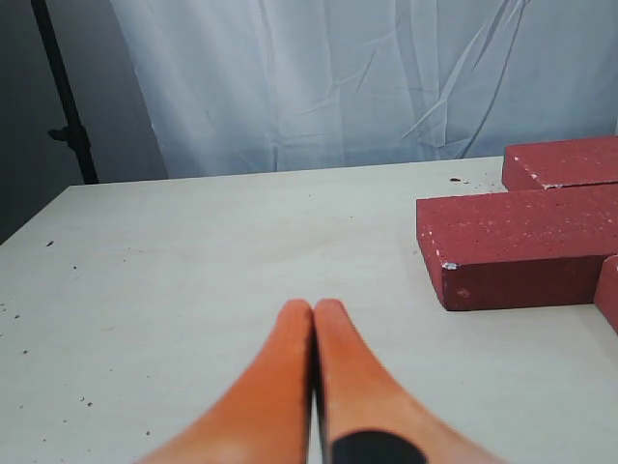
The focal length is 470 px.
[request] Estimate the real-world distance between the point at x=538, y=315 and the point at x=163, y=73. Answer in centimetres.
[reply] 58.4
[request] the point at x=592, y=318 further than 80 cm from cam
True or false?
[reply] false
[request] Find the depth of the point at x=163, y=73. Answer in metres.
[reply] 0.705
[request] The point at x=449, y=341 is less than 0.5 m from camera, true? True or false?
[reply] true
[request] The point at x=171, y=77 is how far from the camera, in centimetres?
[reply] 70.7
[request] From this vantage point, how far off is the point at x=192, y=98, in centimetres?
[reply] 72.0
